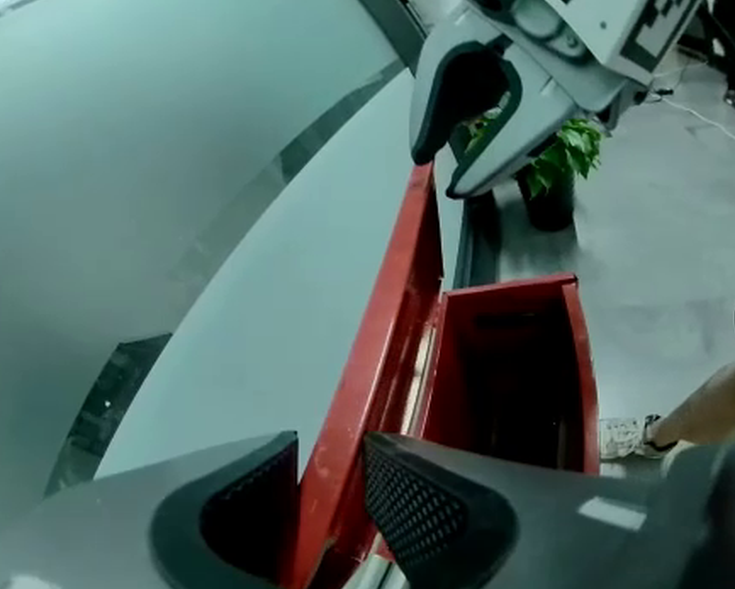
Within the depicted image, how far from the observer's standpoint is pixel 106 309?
15.1cm

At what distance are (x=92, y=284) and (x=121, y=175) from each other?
0.107 metres

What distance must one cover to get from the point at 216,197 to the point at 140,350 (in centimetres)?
18.0

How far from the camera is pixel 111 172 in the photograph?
0.155m

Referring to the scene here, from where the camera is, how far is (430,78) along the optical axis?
145mm

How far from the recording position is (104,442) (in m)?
0.131

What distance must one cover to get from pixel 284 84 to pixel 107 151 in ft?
0.984

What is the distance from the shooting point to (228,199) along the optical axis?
25.8 centimetres

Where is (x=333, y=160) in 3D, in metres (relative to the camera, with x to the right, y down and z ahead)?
(-0.054, -0.234, 0.416)

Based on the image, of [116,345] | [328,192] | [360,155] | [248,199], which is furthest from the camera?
[360,155]

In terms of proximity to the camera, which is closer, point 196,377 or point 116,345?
point 116,345

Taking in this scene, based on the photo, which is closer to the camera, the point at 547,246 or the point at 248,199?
the point at 248,199

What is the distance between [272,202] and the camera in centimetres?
30.7

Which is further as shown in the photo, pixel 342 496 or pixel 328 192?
pixel 328 192

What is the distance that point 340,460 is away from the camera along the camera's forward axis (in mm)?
92

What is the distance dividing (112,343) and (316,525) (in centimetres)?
21.9

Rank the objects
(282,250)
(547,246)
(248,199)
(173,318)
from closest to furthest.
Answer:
(173,318) → (248,199) → (282,250) → (547,246)

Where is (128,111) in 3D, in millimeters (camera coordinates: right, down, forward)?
(-234, -195, 161)

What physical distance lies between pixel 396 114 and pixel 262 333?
2.364 ft

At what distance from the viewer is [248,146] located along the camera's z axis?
0.925 ft

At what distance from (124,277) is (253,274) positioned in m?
0.138

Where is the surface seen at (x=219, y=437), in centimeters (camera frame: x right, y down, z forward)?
(-15.4, 15.3, 22.1)

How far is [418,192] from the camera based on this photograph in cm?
16.5
